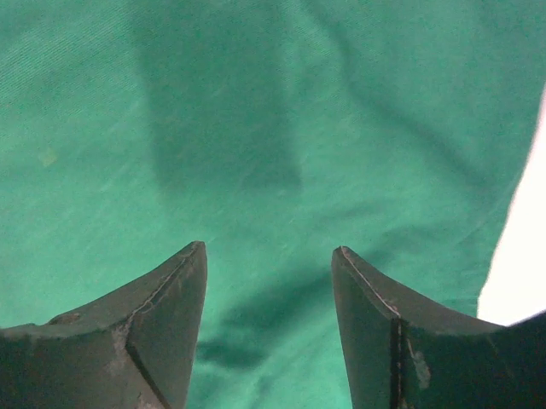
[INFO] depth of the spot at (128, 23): 140 millimeters
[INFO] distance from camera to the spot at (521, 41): 173 millimeters
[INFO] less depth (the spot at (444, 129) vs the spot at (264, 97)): the spot at (264, 97)
